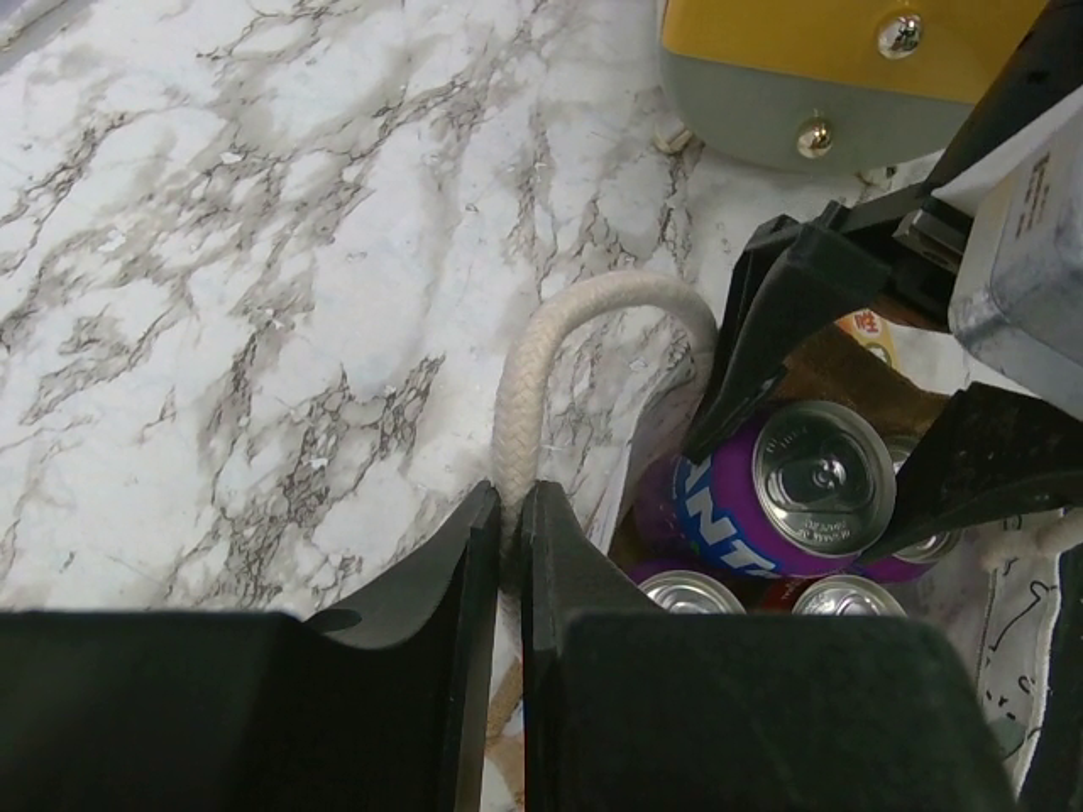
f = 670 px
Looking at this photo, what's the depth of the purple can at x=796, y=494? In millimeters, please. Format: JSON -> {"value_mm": 221}
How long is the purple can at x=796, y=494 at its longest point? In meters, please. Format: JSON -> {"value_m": 0.079}
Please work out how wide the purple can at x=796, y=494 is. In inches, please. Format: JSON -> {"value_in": 2.1}
